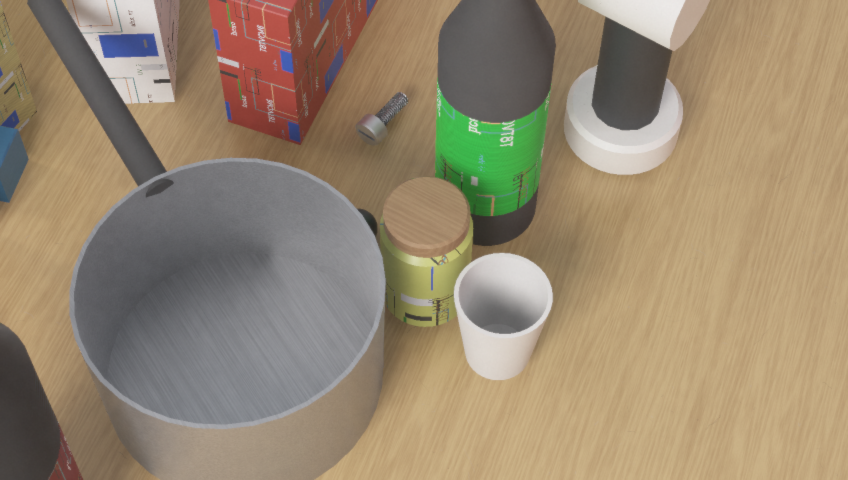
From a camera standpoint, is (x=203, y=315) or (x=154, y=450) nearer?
(x=154, y=450)

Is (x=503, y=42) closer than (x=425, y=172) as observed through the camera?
Yes

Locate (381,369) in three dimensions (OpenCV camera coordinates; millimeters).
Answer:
(-29, 87, 1045)

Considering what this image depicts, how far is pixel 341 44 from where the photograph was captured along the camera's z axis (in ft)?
3.945

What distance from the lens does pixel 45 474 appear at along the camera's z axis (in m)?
0.862

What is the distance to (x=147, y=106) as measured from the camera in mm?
1203

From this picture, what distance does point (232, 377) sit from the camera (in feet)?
3.518

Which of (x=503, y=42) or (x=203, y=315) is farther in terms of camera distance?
(x=203, y=315)

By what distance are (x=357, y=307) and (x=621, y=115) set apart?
0.787 feet

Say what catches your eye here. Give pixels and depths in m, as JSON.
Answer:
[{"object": "cup", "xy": [501, 308], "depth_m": 1.083}, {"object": "bolt", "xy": [377, 123], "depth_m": 1.169}]

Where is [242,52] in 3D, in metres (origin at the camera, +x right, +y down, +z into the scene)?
(-0.130, -0.135, 1.112)

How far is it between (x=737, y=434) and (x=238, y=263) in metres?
0.373

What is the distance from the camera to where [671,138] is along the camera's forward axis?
115.3 centimetres

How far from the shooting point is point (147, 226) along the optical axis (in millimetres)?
1056

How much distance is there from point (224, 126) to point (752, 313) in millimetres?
422

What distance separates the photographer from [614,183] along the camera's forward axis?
116.8 centimetres

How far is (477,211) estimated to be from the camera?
1100 mm

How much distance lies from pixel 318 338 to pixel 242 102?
199 millimetres
